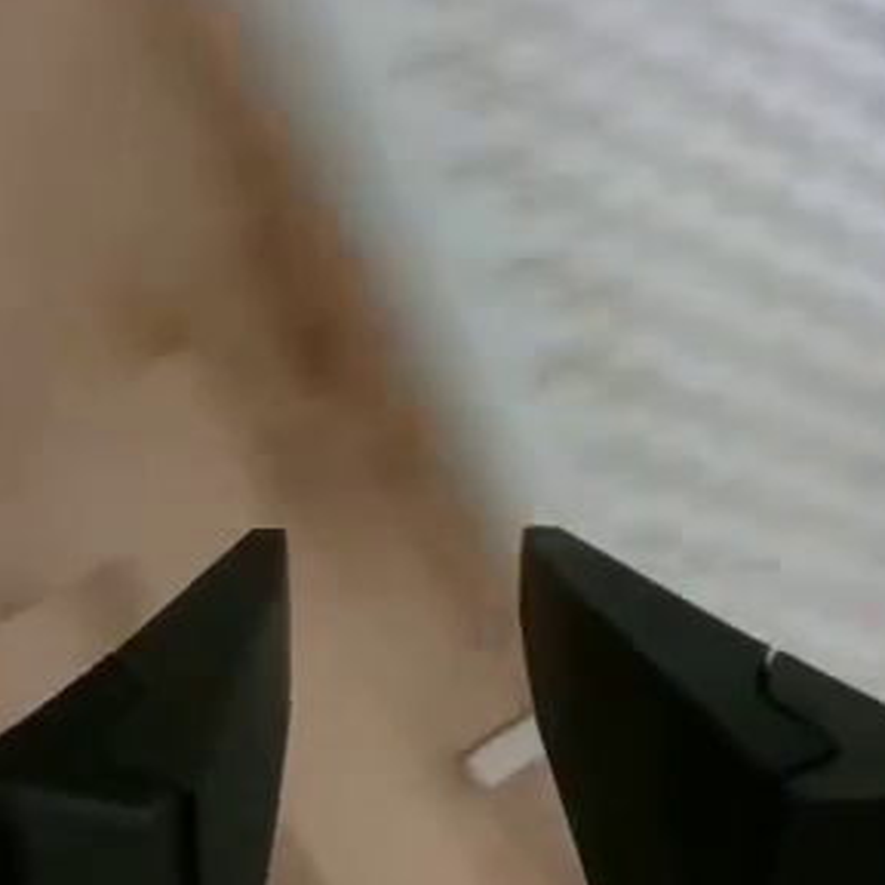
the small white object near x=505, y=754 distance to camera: 0.34 m
